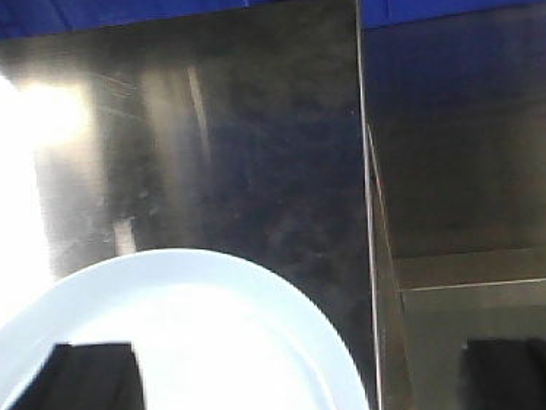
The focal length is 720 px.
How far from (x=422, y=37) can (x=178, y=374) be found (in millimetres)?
798

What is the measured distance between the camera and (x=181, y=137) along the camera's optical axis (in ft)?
1.295

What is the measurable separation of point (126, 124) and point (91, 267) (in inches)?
4.28

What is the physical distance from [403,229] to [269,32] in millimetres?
437

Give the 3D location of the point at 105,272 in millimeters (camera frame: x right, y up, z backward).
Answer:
(-75, -30, -330)

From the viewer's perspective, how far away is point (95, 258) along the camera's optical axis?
0.359m

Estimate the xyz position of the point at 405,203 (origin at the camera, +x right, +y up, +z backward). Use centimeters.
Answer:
(15.4, 0.2, -84.1)

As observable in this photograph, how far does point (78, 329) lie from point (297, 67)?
0.184 metres

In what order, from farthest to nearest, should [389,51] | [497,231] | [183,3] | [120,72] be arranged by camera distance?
[389,51]
[183,3]
[497,231]
[120,72]

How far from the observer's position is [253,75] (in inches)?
16.20

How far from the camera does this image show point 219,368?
1.010 ft

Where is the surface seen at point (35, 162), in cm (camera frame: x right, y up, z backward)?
(-13.1, 2.4, -40.6)

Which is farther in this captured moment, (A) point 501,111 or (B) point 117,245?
(A) point 501,111

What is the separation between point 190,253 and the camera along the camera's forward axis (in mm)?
323

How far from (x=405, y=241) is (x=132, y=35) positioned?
449mm

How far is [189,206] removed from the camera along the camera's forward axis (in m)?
0.366

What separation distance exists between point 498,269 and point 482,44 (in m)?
0.359

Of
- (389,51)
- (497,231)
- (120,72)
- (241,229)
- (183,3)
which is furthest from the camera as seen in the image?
(389,51)

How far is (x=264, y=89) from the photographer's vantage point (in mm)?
403

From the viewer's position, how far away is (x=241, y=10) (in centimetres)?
44.6

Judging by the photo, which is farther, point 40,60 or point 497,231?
point 497,231

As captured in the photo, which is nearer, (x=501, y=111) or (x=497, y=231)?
(x=497, y=231)

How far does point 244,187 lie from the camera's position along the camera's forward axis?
36.6cm
